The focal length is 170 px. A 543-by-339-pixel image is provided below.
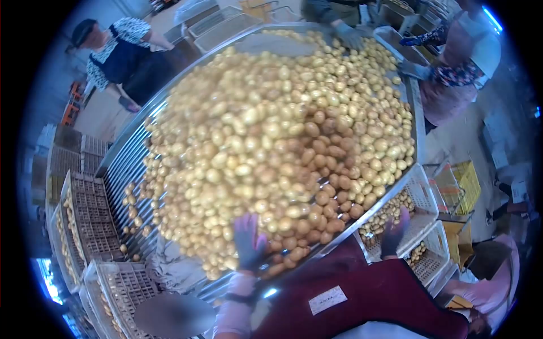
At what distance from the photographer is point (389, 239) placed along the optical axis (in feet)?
1.36

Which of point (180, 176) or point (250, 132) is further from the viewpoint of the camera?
point (180, 176)

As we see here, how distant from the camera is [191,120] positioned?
443mm

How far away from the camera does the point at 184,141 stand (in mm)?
506

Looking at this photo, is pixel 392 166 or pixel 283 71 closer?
pixel 392 166

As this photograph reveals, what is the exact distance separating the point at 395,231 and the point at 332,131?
14.37 inches

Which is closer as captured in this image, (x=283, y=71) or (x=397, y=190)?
(x=397, y=190)

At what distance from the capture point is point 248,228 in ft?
1.53

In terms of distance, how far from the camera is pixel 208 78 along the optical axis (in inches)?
19.82

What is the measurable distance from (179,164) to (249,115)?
0.29 metres

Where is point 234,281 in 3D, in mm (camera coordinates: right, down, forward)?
(-128, 295, 395)

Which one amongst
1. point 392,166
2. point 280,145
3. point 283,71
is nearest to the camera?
point 280,145

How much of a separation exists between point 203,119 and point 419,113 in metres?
0.78

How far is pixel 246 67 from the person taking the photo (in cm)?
53.9

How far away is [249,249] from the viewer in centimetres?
44.9

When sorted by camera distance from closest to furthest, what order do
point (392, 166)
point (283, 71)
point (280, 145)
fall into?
point (280, 145) → point (392, 166) → point (283, 71)

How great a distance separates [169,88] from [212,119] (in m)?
0.43

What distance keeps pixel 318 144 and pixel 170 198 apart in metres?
0.54

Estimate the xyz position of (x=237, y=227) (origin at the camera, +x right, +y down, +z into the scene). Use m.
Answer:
(-0.131, 0.161, 0.486)

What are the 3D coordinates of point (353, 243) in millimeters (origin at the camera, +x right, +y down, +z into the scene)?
(244, 236, 515)

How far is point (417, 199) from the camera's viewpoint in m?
0.79

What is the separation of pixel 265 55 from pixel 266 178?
51.0cm

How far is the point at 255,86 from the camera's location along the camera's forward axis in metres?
0.53
